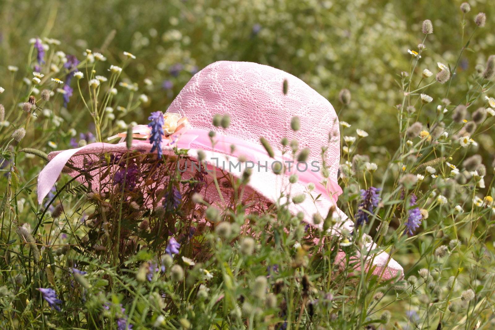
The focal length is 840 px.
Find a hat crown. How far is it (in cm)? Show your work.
Location: (261, 108)
Endpoints: (187, 84), (338, 132)
Size in pixels = √((338 - 187)² + (132 - 84)²) = 158 px
True size ≈ 16.9 cm
Distance from the camera = focal length · true size / size in pixels = 840 · 16.9 / 158 = 89.8 cm
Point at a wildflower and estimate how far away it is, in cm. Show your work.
Location: (156, 131)
Endpoints: (156, 111), (158, 158)
Size in pixels = √((158 - 156)² + (158 - 111)²) = 47 px
True size ≈ 4.2 cm
Distance from the camera = focal length · true size / size in pixels = 840 · 4.2 / 47 = 75.1 cm
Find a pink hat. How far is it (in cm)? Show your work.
Location: (243, 132)
Endpoints: (53, 152), (337, 155)
Size in pixels = √((337 - 53)² + (155 - 152)²) = 284 px
True size ≈ 29.8 cm
Distance from the camera = focal length · true size / size in pixels = 840 · 29.8 / 284 = 88.1 cm
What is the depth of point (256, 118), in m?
0.882
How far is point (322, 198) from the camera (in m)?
0.857
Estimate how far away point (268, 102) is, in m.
0.886
